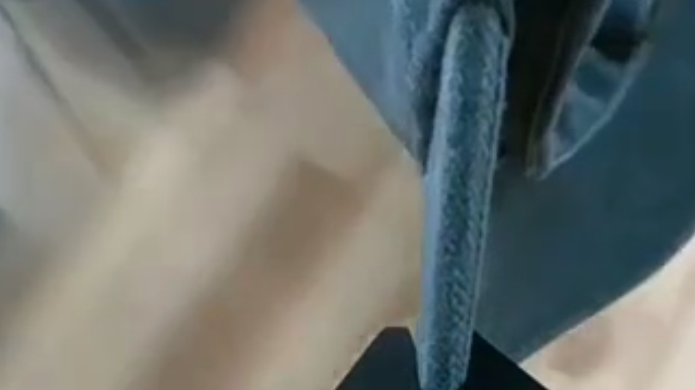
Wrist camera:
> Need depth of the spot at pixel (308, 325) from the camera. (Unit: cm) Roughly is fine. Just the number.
31
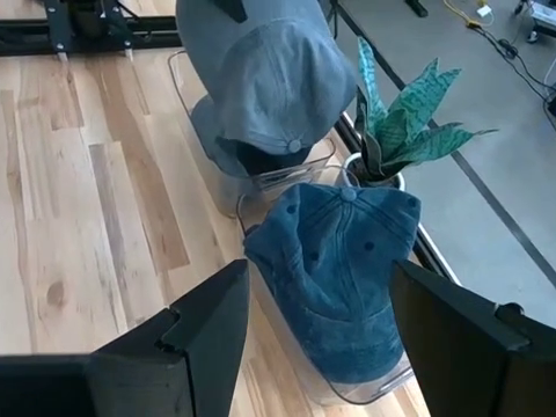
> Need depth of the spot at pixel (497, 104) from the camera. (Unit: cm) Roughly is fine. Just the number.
237
